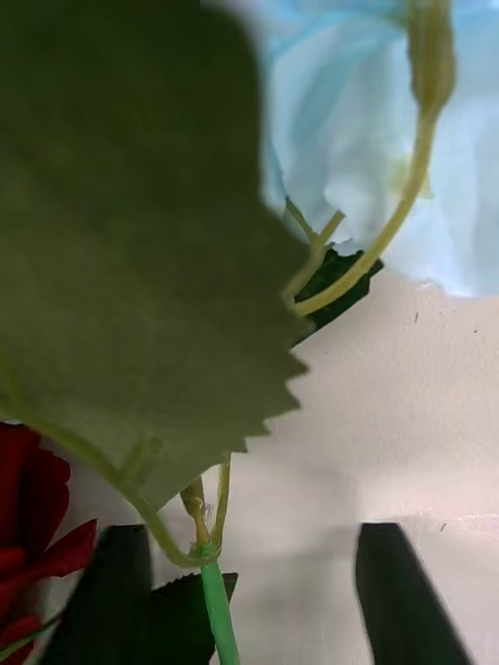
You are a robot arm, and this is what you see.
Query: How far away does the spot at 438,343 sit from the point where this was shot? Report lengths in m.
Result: 0.11 m.
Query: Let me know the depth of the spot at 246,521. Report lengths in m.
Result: 0.11 m.
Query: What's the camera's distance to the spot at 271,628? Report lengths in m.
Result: 0.11 m.
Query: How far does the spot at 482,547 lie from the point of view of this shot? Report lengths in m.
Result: 0.10 m.
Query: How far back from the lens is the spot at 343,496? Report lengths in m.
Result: 0.11 m.
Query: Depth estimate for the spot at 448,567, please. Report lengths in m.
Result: 0.11 m.
